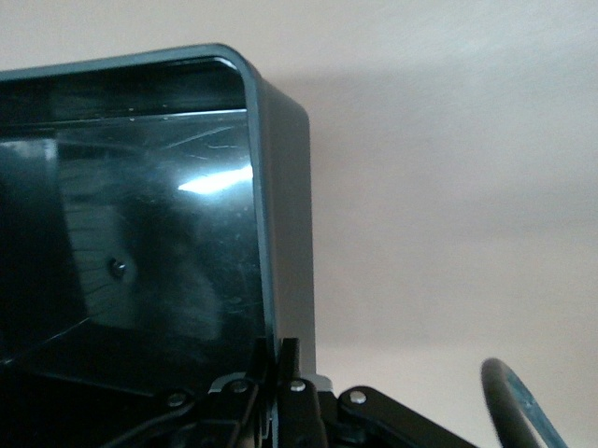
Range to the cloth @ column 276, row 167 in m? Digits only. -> cloth not visible
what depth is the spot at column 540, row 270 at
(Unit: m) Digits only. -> 0.320
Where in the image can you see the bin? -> column 282, row 187
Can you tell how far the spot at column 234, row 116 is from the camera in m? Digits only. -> 0.219
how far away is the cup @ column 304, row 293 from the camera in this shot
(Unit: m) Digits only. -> not in this picture
